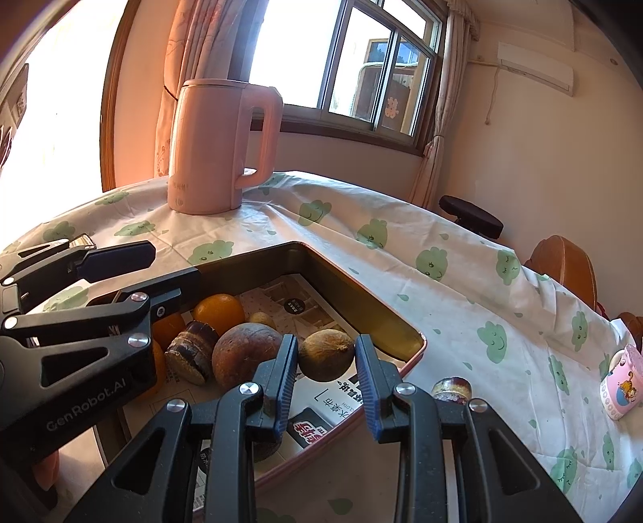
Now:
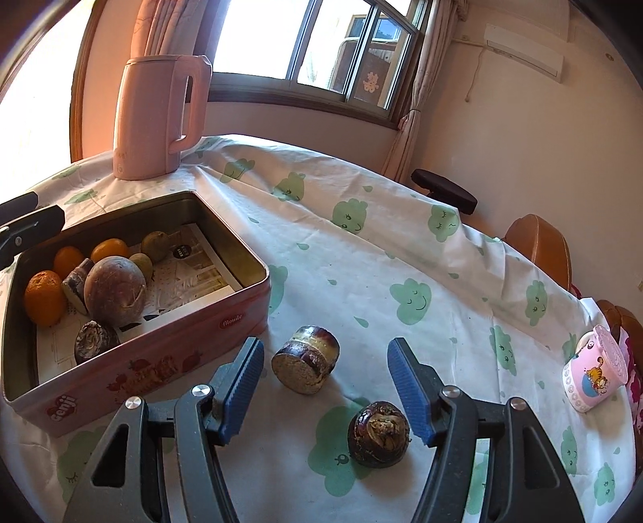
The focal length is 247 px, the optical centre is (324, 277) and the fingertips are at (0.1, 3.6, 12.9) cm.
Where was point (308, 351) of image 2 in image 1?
[460, 399]
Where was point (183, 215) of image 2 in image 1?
[286, 266]
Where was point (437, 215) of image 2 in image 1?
[502, 260]
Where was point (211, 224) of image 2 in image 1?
[333, 281]
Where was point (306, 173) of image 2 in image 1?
[387, 220]
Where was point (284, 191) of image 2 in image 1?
[367, 237]
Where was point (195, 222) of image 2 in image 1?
[299, 273]
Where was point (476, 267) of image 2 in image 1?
[535, 306]
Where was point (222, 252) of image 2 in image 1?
[344, 309]
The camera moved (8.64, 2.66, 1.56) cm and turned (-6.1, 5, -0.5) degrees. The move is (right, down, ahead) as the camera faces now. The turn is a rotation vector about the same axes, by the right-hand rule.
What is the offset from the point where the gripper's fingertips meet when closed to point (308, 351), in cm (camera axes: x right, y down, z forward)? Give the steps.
Match in image 1: (460, 399)
Lens distortion: too large to triangulate
Depth by eye ≈ 13.2 cm
Right of the camera ≈ -0.9 cm
Down from the camera ≈ 4.1 cm
From the fingertips = (right, down, depth) - fingertips = (-0.9, 4.1, 13.2) - (0.1, 3.6, 12.9) = (-1.0, 0.5, 0.3) cm
Between the fingers? yes
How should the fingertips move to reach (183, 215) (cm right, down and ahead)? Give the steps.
Match in image 1: (286, 266)
Lens distortion: too large to triangulate
Depth by eye ≈ 21.6 cm
Right of the camera ≈ -14.4 cm
Down from the camera ≈ -6.2 cm
From the fingertips = (right, down, depth) - fingertips = (-14.4, -6.2, 21.6) - (0.1, 3.6, 12.9) = (-14.5, -9.8, 8.7) cm
Between the fingers? no
